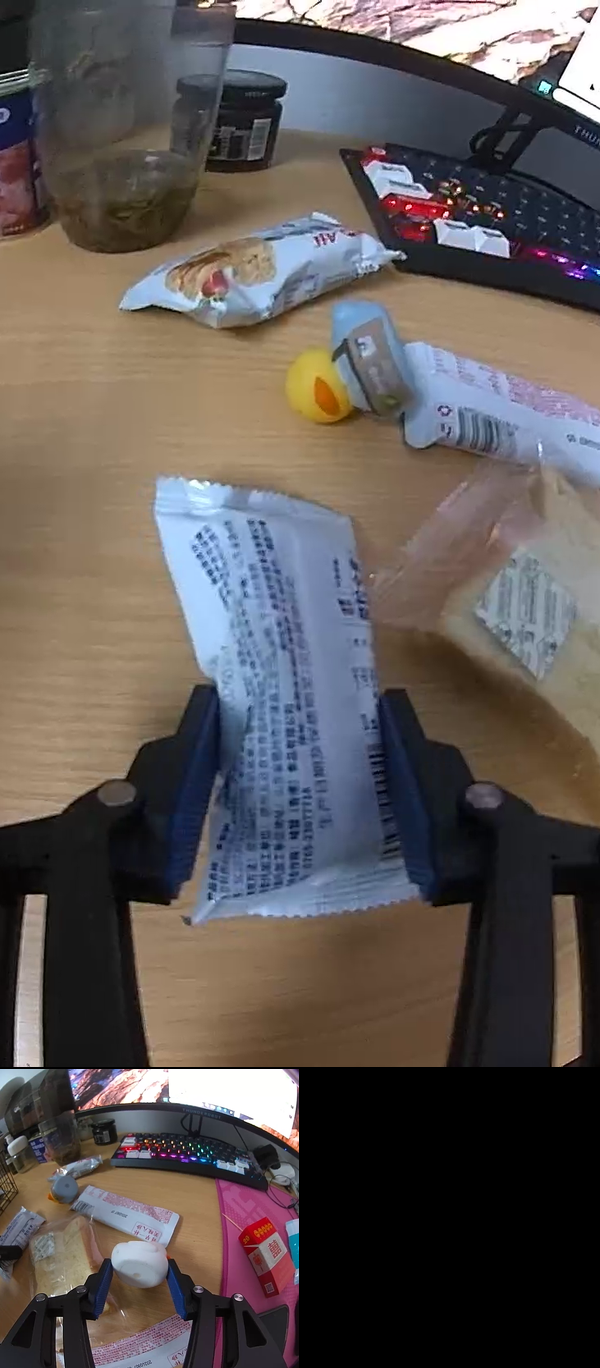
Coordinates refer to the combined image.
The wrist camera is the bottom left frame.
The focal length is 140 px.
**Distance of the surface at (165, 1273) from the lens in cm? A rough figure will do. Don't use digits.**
ten centimetres

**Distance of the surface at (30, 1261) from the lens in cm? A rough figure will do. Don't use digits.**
thirteen centimetres

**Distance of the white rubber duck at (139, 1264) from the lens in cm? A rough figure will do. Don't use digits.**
ten centimetres

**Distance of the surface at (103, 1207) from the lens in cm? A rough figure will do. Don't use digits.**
eighteen centimetres

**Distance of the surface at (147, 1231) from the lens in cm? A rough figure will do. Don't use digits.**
fifteen centimetres

